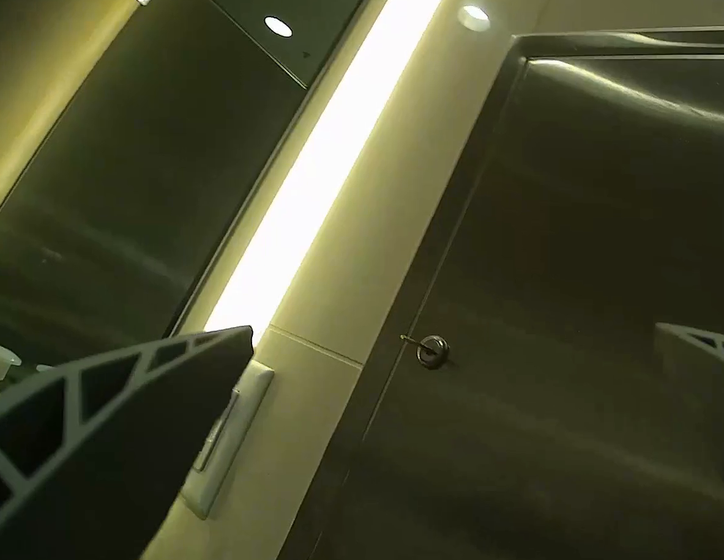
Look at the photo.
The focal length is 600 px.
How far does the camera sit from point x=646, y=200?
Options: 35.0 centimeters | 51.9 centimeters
35.0 centimeters

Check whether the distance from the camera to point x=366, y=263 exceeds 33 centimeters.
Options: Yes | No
Yes

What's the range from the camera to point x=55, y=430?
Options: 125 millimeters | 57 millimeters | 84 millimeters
84 millimeters

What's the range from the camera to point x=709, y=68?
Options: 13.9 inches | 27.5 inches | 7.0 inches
13.9 inches

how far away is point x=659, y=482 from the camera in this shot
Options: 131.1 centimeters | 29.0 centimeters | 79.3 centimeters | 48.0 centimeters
29.0 centimeters

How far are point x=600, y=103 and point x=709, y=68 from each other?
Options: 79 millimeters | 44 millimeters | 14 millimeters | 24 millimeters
79 millimeters

